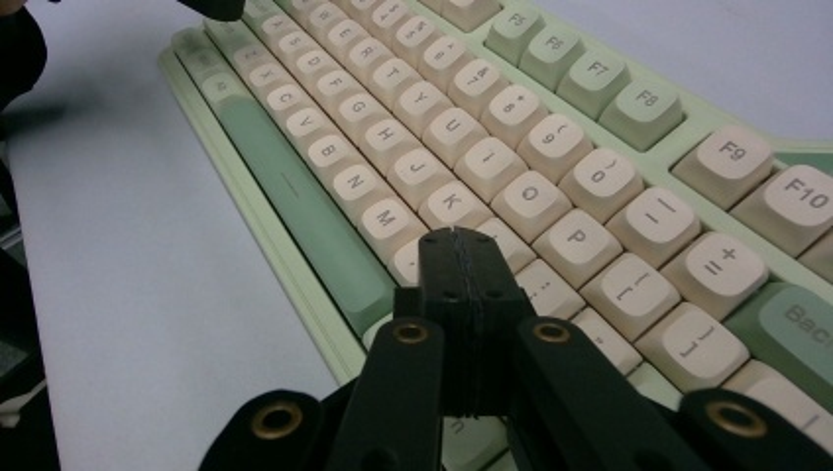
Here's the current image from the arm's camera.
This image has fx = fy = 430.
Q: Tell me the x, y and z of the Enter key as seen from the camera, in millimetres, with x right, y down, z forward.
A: 83, 19, 96
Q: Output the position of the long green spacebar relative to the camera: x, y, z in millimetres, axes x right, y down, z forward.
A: -22, 8, 132
